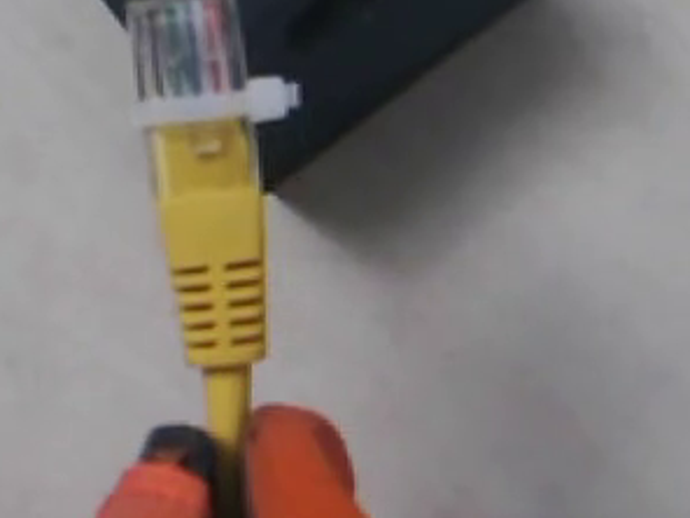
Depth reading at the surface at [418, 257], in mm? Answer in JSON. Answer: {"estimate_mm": 182}
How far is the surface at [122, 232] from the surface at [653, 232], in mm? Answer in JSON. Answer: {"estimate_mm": 82}
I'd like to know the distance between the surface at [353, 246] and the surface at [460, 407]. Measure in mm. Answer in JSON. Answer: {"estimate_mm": 30}
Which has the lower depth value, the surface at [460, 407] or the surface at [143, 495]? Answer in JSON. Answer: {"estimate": "surface at [143, 495]"}
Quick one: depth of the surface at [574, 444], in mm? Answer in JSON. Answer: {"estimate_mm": 184}
